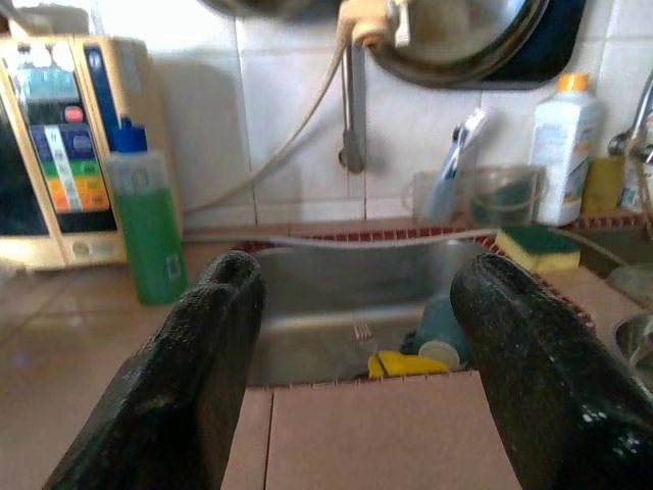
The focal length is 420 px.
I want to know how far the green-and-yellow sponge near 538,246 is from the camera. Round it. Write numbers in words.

Fifty-three centimetres.

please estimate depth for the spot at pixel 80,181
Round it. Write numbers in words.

Forty-eight centimetres.

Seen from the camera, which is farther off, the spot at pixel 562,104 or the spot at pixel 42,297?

The spot at pixel 562,104.

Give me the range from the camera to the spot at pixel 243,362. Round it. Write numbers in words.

Eight centimetres.

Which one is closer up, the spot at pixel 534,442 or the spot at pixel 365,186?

The spot at pixel 534,442.

